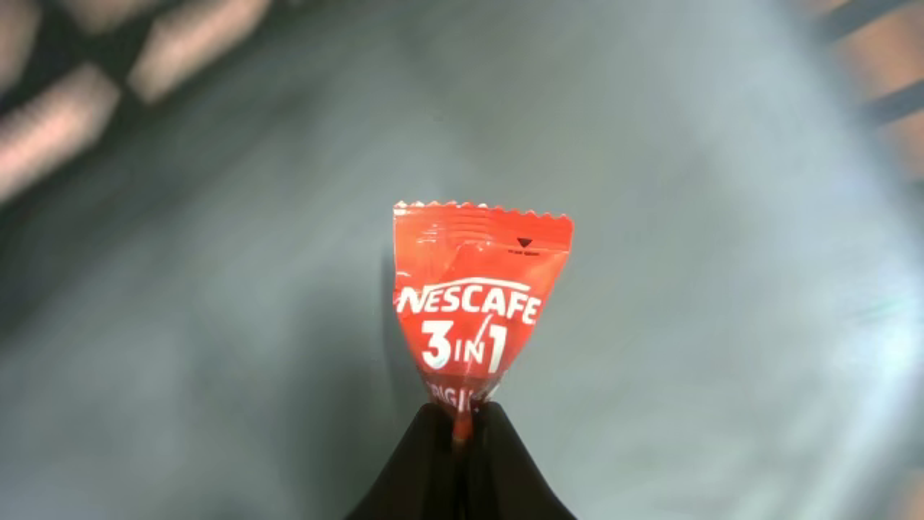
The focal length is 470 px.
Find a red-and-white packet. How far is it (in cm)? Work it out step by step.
Location: (480, 253)
Edge pixels: (480, 402), (483, 206)
Size in the image = sqrt((483 - 480)**2 + (402 - 206)**2) = 196 px
Physical size ~ 3.6 cm
Distance from the camera = focal length * physical size / size in the image = 470 * 3.6 / 196 = 8.6 cm
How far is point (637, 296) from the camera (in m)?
0.142
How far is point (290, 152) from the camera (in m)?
0.111
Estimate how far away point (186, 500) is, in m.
0.102
